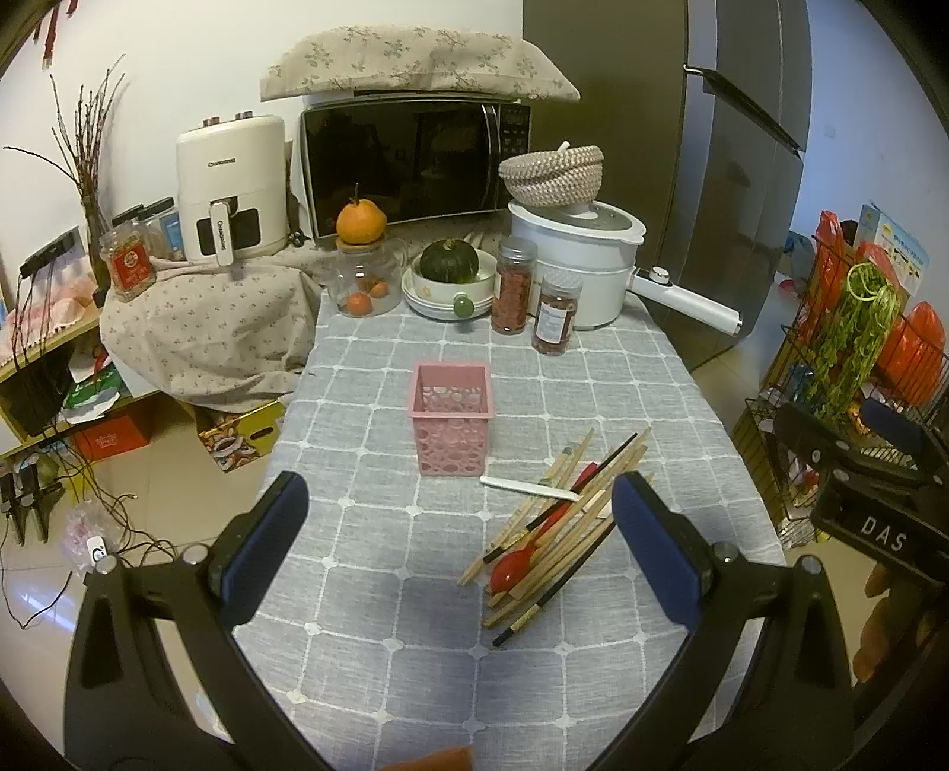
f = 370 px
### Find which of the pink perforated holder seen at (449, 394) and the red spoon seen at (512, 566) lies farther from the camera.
Measured from the camera, the farther of the pink perforated holder seen at (449, 394) and the red spoon seen at (512, 566) is the pink perforated holder.

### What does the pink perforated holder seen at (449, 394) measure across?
The width of the pink perforated holder seen at (449, 394) is 6.8 cm.

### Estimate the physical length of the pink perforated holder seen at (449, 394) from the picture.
The real-world length of the pink perforated holder seen at (449, 394) comes to approximately 11.8 cm.

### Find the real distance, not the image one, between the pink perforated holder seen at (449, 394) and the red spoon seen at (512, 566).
A straight line from the pink perforated holder seen at (449, 394) to the red spoon seen at (512, 566) would be 18.8 cm long.

